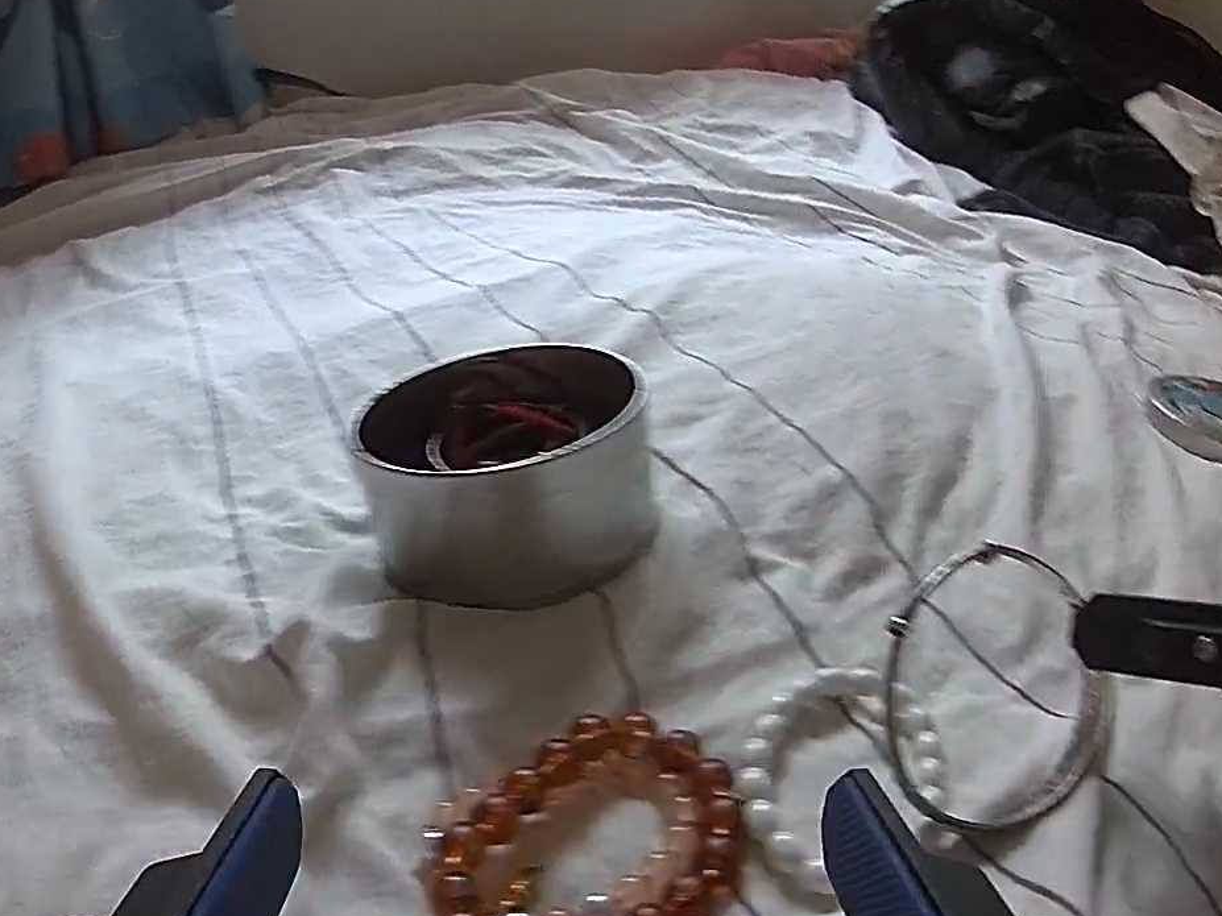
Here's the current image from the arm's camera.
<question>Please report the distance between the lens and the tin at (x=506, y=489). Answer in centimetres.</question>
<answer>Estimated at 22.8 cm.</answer>
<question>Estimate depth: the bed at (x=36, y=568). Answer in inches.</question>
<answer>Estimated at 9.3 in.</answer>
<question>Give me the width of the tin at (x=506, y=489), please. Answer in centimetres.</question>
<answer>Something like 8.9 cm.</answer>
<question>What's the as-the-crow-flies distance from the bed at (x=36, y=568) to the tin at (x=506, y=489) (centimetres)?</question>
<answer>Roughly 16.3 cm.</answer>
